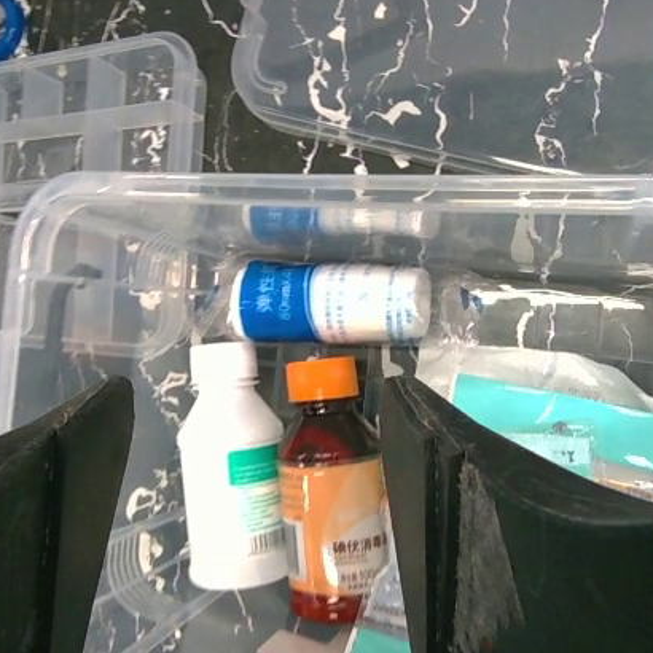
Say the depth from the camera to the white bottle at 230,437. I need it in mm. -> Close to 255 millimeters.
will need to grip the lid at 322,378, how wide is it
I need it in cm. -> 1.6 centimeters or so.
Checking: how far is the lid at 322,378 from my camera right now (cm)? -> Looks like 24.6 centimeters.
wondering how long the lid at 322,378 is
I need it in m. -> 0.027 meters or so.
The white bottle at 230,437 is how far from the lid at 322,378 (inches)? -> It's about 1.8 inches.
